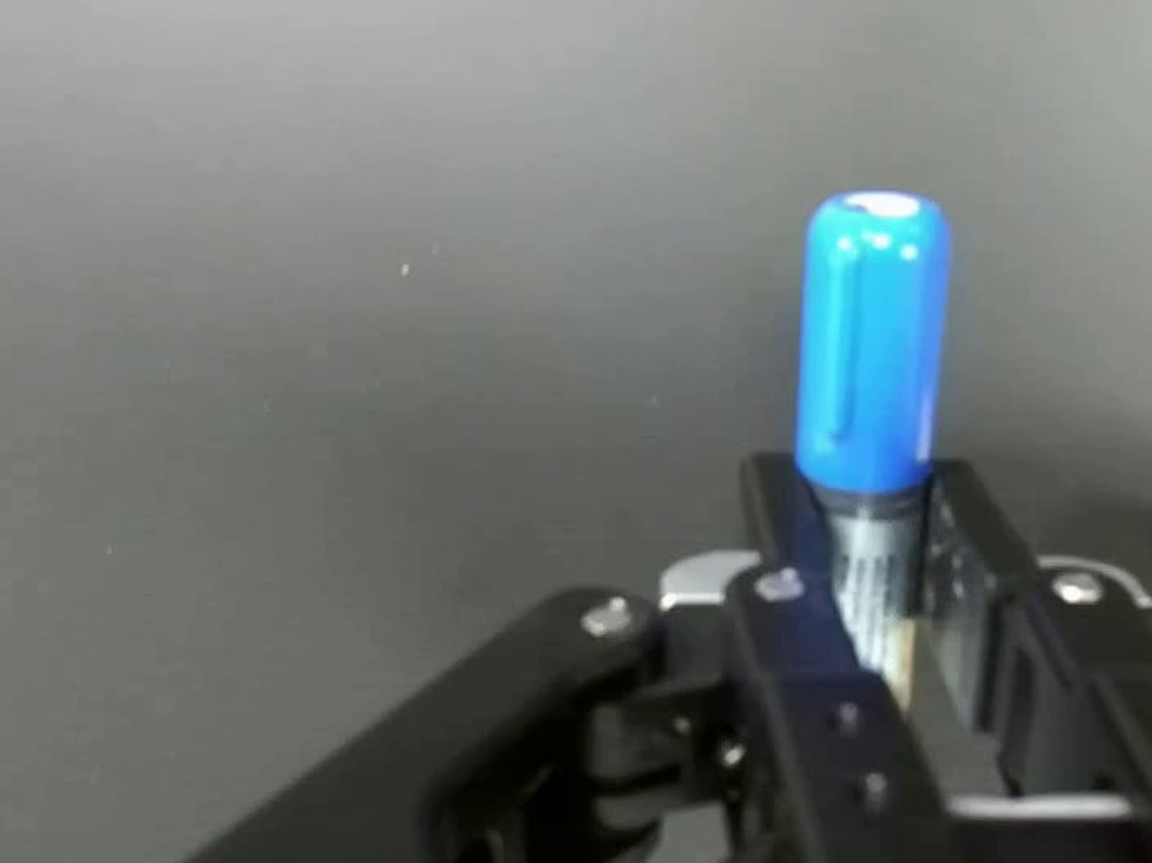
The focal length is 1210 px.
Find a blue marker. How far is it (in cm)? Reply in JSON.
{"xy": [880, 229], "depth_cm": 15.0}
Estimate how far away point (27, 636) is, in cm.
28.1
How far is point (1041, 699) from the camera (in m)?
0.12
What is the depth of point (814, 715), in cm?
9.8
